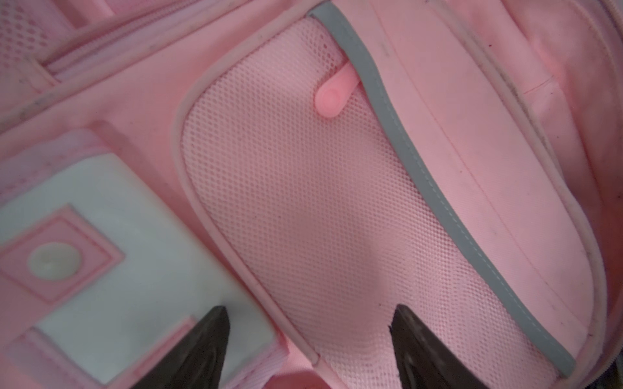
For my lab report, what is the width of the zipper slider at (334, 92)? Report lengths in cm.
About 1.3 cm across.
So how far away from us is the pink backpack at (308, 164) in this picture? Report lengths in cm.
Roughly 10.6 cm from the viewpoint.
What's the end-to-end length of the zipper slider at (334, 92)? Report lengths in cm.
Approximately 2.7 cm.
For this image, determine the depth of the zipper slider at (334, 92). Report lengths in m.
Maybe 0.105 m.
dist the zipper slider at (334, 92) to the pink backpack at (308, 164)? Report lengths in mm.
Approximately 34 mm.
